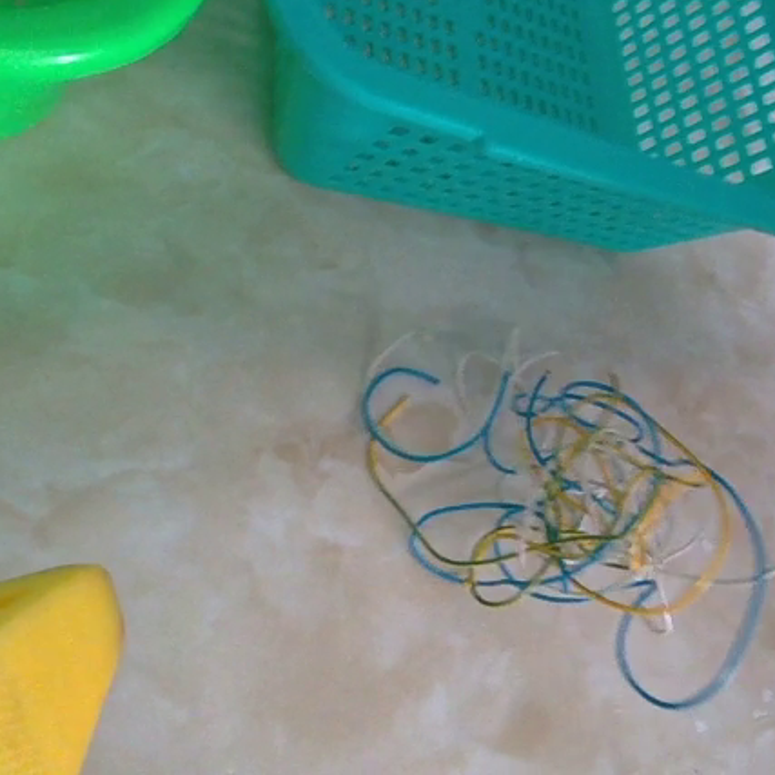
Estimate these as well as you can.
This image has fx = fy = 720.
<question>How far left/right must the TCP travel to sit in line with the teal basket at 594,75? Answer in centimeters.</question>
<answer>right by 6.8</answer>
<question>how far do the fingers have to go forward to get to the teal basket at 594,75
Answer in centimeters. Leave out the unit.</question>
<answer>36.1</answer>
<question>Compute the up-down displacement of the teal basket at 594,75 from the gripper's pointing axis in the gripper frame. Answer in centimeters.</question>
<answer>up by 3.2</answer>
